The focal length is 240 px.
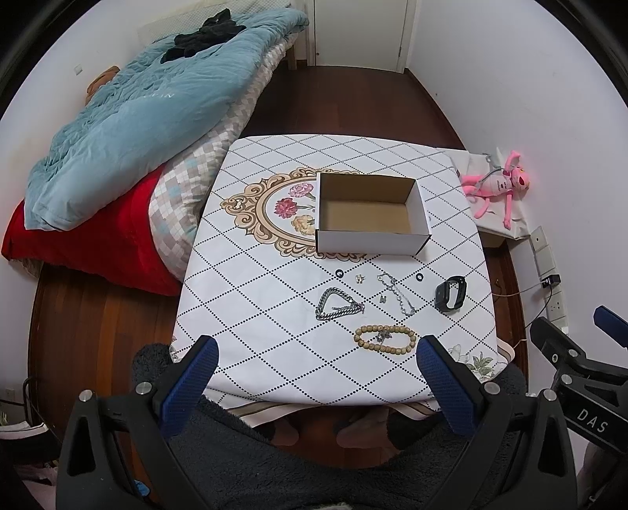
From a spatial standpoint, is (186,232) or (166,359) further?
(186,232)

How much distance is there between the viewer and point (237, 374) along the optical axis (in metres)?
0.32

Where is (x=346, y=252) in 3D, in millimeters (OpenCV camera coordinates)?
(51, -23, 399)

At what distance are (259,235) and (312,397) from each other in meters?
0.28

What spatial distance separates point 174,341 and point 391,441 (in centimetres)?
50.4

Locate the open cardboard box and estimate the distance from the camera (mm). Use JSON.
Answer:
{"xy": [368, 214], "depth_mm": 430}

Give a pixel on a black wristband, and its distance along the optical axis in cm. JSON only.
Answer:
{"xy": [451, 294], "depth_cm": 36.9}

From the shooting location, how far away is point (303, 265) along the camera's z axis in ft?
1.29

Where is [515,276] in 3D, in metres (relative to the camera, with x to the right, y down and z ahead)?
(0.834, 0.042, 0.749)

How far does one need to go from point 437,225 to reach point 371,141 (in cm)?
26.7

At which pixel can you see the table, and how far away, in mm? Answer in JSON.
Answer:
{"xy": [274, 353], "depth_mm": 336}

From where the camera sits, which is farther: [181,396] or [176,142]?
[176,142]

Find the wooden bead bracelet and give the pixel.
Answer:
(385,340)

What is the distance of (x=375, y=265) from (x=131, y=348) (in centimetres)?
94.1

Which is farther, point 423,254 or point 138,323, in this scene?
point 138,323

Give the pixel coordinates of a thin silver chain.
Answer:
(397, 292)

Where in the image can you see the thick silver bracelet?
(337,303)

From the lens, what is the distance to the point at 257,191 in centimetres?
46.0

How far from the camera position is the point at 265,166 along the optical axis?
1.605 feet

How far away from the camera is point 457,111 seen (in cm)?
105.1

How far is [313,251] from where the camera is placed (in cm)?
40.3

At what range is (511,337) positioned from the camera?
28.47 inches

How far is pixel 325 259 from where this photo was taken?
1.302 ft
